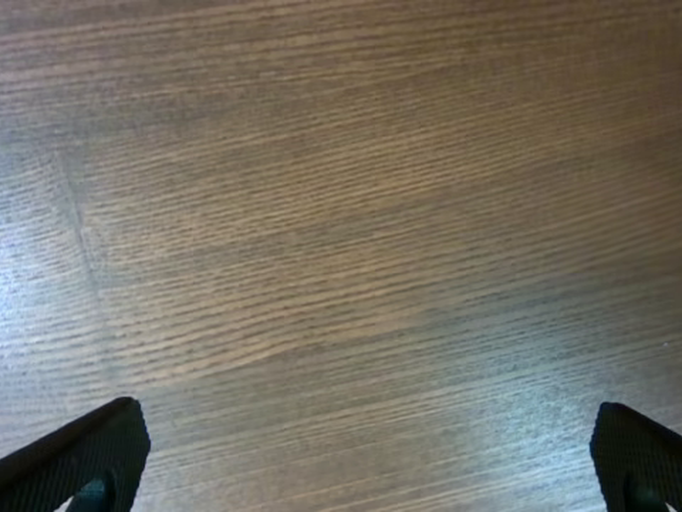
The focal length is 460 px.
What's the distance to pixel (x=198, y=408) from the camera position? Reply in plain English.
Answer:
Roughly 0.200 meters.
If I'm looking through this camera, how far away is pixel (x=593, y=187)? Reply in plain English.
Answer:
Its depth is about 0.202 meters.
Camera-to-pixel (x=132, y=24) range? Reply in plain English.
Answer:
I'd estimate 0.183 meters.
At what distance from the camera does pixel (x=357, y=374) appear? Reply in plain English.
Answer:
About 0.203 meters from the camera.
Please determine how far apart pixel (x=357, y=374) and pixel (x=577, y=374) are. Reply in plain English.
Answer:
I'd say 0.105 meters.
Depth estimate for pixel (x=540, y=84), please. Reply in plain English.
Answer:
Roughly 0.197 meters.
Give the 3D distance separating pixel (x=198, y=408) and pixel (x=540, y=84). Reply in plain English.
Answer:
Around 0.204 meters.
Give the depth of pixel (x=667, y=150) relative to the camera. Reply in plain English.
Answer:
0.203 meters or so.
